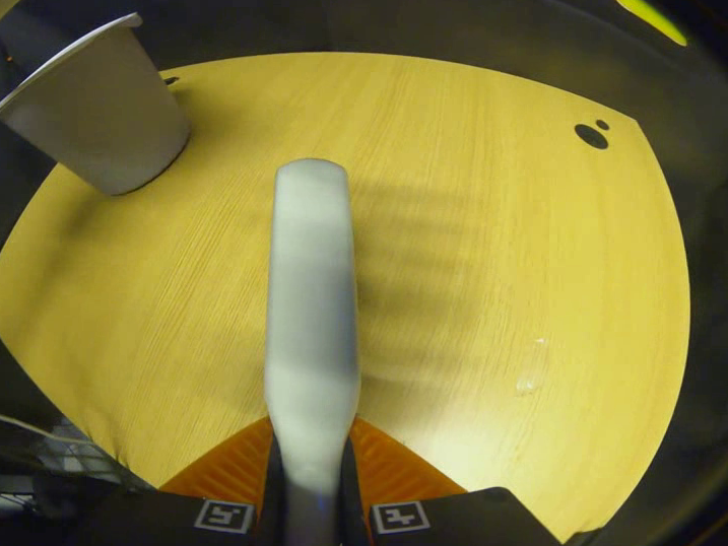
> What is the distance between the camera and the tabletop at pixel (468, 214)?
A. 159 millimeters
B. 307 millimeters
B. 307 millimeters
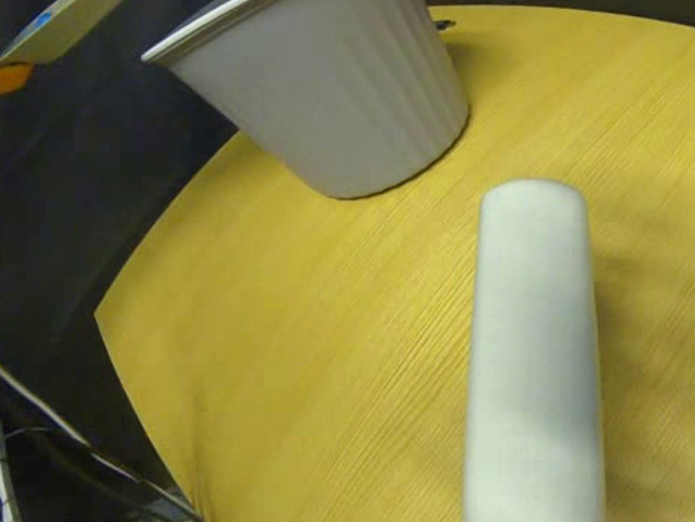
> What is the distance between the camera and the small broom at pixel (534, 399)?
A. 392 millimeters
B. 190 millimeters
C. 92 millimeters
C. 92 millimeters
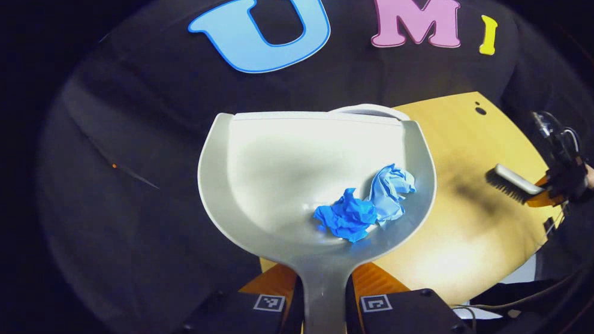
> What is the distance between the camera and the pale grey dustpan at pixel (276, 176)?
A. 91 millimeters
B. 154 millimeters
B. 154 millimeters
